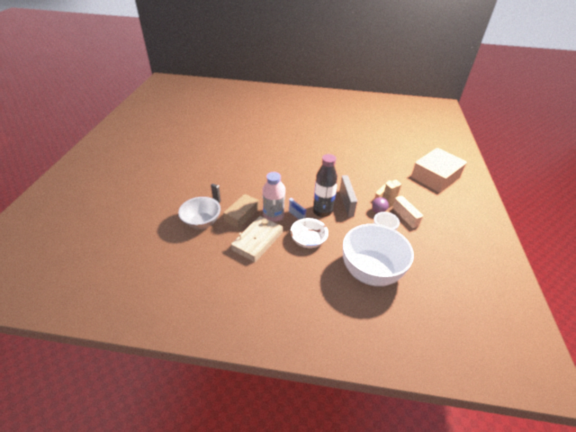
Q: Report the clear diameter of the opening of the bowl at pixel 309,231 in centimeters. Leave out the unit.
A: 7.4
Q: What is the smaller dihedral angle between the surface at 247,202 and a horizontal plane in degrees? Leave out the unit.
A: 1
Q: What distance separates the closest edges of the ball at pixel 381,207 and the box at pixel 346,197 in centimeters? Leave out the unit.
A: 4.4
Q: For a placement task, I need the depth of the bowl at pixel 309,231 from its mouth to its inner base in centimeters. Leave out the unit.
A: 1.8
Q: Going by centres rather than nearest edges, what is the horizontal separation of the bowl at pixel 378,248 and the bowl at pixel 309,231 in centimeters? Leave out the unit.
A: 15.4
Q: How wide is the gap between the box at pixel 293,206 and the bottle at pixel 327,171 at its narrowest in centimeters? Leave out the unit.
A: 3.5
